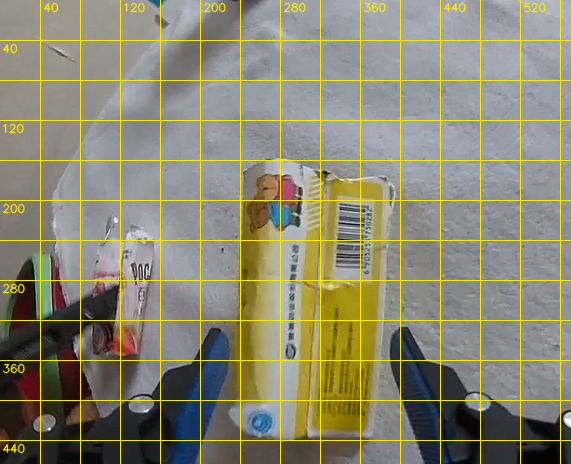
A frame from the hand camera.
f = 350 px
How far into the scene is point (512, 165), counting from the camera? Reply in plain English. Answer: In this image, the depth of point (512, 165) is roughly 0.143 m.
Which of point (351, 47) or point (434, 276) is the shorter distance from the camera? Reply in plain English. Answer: Comparing point (351, 47) with point (434, 276), the nearer to the camera is point (434, 276).
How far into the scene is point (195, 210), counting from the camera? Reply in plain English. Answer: Point (195, 210) has a depth from the camera of 0.250 m.
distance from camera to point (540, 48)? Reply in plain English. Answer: The distance from the camera to point (540, 48) is 0.143 m.
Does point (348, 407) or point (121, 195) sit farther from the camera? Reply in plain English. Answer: Between point (348, 407) and point (121, 195), the more distant from the lens is point (121, 195).
